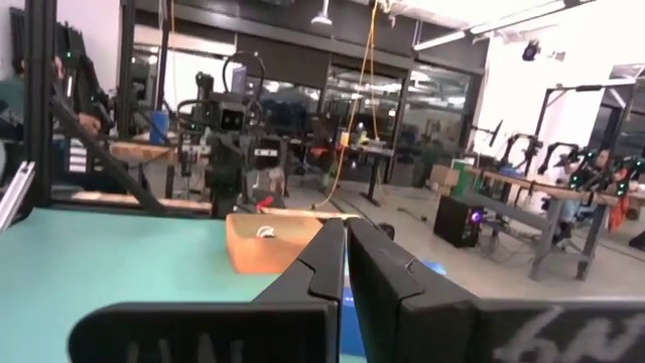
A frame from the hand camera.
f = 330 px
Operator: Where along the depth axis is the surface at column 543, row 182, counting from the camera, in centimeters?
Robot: 297.2 cm
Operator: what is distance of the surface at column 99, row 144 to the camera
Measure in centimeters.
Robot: 66.2 cm
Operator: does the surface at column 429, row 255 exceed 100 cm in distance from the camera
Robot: yes
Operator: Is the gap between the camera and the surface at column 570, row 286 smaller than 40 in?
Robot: no
